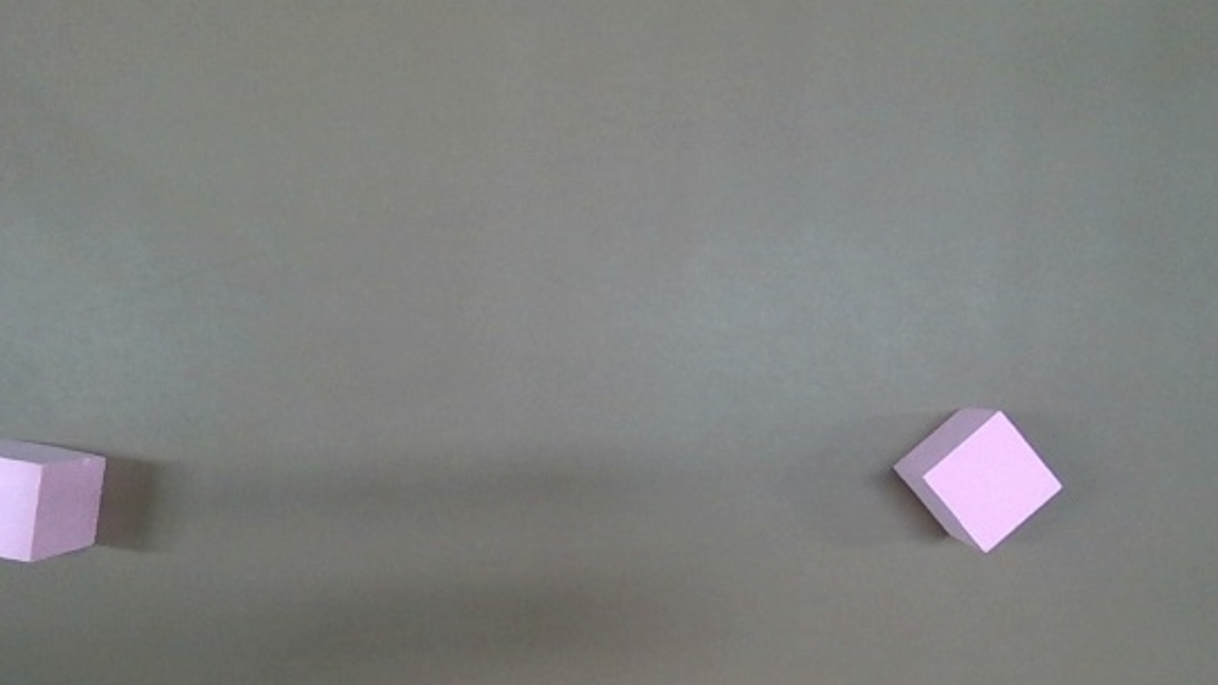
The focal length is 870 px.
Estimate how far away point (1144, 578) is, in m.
0.570
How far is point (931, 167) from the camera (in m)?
0.543
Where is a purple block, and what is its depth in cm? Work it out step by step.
Pixel: (23, 501)
Endpoints: (12, 557), (28, 443)
Size in pixels = sqrt((28 - 12)^2 + (557 - 443)^2) = 115 px
Actual size: about 7.0 cm
Distance from the camera = focal length * actual size / size in pixels = 870 * 7.0 / 115 = 53.0 cm
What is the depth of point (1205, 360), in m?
0.556
